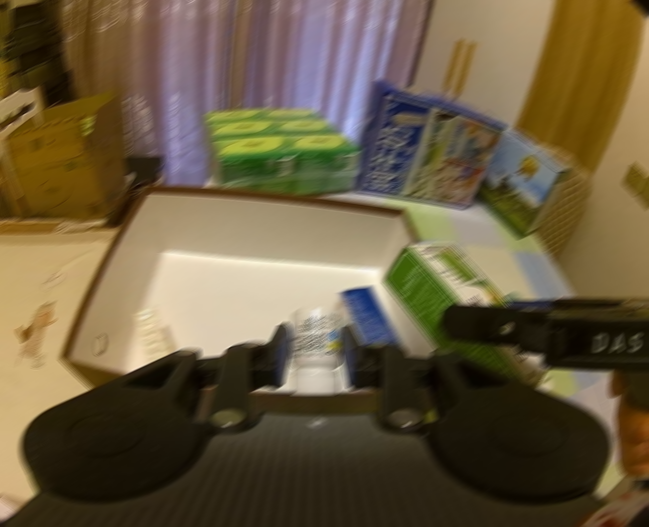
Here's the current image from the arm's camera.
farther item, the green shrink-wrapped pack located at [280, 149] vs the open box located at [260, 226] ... green shrink-wrapped pack
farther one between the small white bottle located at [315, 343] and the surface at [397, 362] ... small white bottle located at [315, 343]
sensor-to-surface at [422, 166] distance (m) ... 0.579
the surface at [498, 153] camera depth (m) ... 0.614
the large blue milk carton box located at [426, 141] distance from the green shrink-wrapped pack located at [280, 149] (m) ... 0.283
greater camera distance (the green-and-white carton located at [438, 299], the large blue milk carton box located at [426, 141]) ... large blue milk carton box
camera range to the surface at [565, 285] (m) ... 0.531
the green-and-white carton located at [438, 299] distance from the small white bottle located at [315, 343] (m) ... 0.073
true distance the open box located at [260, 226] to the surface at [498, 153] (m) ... 0.601
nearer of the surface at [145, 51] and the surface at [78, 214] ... surface at [78, 214]
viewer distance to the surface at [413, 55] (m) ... 1.180
